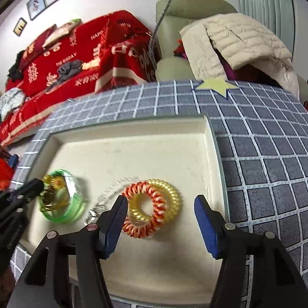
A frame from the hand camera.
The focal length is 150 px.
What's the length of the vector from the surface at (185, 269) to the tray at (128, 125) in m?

0.196 metres.

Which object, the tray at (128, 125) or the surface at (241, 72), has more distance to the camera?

The surface at (241, 72).

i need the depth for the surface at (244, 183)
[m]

0.147 metres.

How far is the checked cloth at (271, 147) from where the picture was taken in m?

0.169 metres.

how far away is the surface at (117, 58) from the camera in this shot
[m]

0.666 metres.

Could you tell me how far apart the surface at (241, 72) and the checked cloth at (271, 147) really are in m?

0.426 metres.

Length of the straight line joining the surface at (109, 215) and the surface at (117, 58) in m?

0.835 metres.

